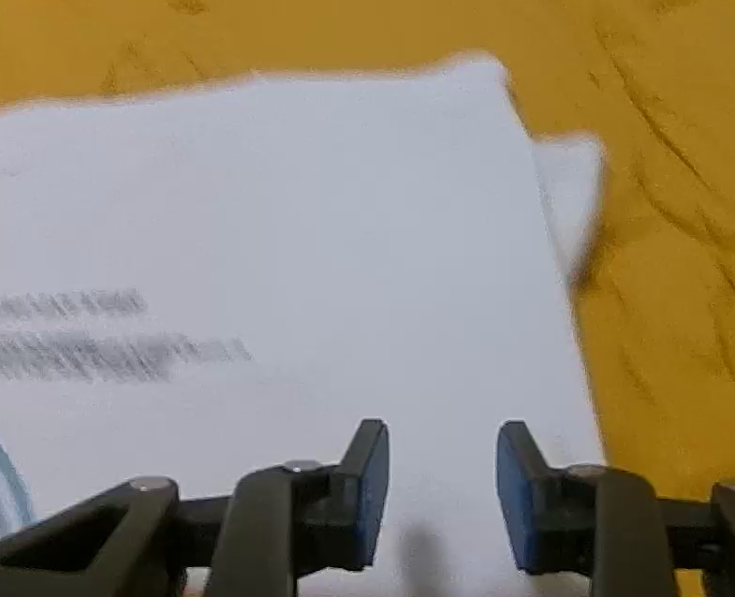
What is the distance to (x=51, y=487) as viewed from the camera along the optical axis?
0.23 m

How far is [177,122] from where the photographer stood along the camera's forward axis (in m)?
0.39

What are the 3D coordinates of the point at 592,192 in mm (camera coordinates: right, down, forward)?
(100, -48, 300)

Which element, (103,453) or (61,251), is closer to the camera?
(103,453)

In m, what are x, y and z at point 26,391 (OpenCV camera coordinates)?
(-0.141, 0.039, 0.263)

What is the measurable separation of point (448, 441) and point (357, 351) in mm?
57

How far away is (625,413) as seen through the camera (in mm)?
226

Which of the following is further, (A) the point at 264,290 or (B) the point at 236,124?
(B) the point at 236,124

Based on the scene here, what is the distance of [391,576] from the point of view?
17.4cm

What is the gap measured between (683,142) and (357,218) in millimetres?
177

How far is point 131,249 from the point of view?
32.8 cm

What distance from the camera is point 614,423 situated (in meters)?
0.22

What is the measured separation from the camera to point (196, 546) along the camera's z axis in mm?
92

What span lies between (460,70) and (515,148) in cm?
7.7

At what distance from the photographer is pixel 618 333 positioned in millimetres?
254

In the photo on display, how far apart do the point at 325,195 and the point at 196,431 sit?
0.14m

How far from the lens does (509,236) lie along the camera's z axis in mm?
296

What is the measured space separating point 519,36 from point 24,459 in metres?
0.39

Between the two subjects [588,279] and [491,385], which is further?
[588,279]

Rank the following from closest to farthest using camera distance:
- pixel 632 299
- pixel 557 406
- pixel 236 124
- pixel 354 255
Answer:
pixel 557 406, pixel 632 299, pixel 354 255, pixel 236 124

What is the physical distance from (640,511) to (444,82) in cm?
33.3

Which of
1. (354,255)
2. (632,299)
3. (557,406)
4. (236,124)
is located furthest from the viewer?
(236,124)

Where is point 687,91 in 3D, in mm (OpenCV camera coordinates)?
(187, -123, 368)
